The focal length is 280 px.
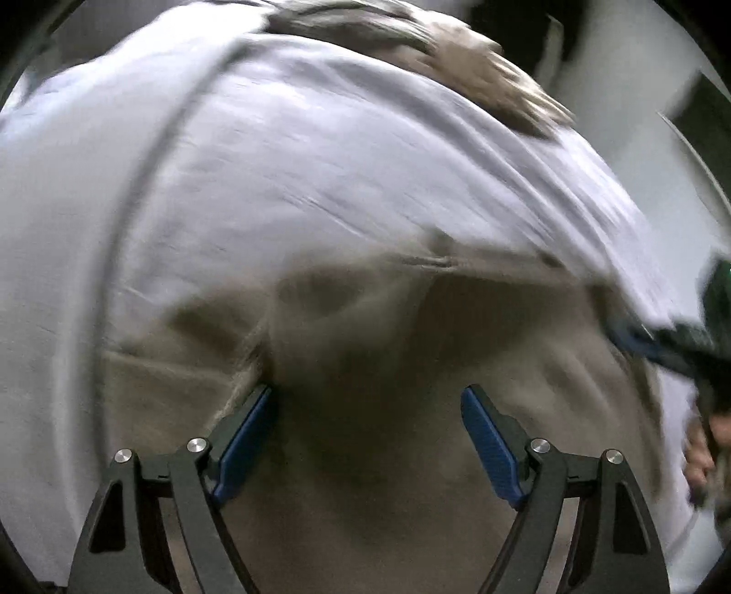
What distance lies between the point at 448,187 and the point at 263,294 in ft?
0.542

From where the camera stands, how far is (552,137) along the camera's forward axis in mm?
346

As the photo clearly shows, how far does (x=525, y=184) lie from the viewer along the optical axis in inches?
8.99

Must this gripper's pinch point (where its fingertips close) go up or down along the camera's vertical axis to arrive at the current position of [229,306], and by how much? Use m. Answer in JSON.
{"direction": "up", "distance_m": 0.037}

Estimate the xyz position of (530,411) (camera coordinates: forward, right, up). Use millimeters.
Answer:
(155, 107, -66)

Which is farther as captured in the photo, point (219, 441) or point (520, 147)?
point (520, 147)

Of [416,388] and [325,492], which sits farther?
[416,388]

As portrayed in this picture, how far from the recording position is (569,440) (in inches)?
5.90

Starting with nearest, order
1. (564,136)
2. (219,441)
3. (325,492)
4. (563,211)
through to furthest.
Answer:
(219,441) < (325,492) < (563,211) < (564,136)

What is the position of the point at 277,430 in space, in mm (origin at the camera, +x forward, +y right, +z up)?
(121, -42, -57)

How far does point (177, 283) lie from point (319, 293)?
0.086 metres

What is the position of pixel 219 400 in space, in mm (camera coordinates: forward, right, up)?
(118, -71, -43)

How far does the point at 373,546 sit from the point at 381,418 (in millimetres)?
71

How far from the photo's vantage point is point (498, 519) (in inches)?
4.73

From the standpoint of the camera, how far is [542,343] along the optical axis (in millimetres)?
179

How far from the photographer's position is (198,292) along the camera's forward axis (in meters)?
0.139

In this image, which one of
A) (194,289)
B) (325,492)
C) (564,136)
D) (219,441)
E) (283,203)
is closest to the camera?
(219,441)

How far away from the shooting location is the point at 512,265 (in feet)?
0.636

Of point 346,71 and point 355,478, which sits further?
point 346,71

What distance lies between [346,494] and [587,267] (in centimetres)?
29.0

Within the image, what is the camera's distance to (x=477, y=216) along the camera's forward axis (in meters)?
0.203

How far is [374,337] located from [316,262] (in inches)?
2.19

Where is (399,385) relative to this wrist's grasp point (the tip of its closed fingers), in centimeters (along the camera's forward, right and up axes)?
(1.2, 1.7, -0.4)

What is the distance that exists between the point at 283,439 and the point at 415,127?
0.276m

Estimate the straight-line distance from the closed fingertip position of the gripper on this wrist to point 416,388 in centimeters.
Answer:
3.0

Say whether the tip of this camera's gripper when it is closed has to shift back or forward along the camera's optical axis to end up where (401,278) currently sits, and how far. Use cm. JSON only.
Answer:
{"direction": "forward", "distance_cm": 3.0}

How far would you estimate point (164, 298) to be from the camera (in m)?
0.132
